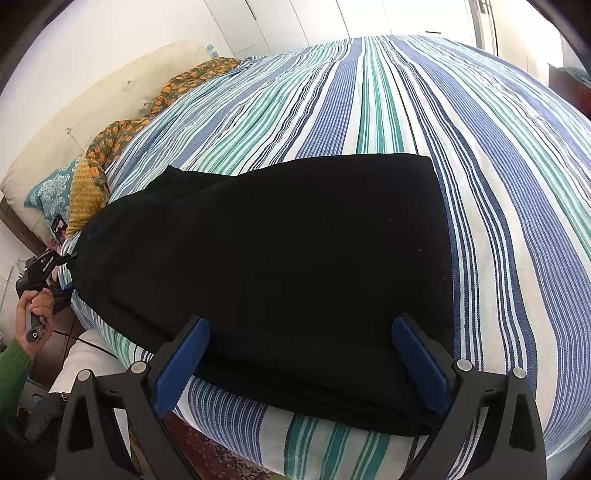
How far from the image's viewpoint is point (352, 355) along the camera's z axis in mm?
92

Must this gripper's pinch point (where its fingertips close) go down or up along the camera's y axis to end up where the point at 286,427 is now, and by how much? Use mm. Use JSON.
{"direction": "down", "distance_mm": 46}

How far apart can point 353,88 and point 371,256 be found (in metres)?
0.359

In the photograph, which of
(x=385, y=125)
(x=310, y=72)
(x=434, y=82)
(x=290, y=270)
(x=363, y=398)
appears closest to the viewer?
(x=363, y=398)

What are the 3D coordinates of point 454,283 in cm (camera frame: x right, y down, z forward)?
(8.7, 1.8, 10.4)

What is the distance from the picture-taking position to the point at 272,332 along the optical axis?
10.7cm

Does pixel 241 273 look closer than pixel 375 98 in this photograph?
Yes

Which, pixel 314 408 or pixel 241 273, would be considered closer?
pixel 314 408

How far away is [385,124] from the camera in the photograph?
0.220 metres

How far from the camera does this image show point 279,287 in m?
0.122

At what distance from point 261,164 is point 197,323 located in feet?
0.667

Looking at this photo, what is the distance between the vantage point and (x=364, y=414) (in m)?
0.077

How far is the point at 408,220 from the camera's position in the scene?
0.399 feet

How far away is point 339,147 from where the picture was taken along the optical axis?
215mm

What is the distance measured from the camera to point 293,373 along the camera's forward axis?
3.63 inches

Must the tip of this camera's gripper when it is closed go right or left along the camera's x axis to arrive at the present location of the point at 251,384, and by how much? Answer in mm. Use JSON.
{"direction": "left", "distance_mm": 25}

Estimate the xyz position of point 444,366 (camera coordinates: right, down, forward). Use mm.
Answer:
(51, 41, 60)

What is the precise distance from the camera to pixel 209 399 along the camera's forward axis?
3.89 inches

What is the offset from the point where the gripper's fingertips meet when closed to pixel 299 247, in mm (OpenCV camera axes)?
(-1, -39, 3)

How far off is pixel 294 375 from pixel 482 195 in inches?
6.85

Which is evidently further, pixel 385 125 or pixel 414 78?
pixel 414 78

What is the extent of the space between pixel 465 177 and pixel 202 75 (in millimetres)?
1377

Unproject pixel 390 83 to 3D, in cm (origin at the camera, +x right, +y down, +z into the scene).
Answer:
(16.1, -29.4, 29.3)

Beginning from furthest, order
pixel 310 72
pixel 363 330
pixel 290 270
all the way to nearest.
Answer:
pixel 310 72 → pixel 290 270 → pixel 363 330

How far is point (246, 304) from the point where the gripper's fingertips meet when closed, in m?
0.032

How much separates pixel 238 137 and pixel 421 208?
0.318 m

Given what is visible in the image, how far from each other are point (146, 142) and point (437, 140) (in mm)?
831
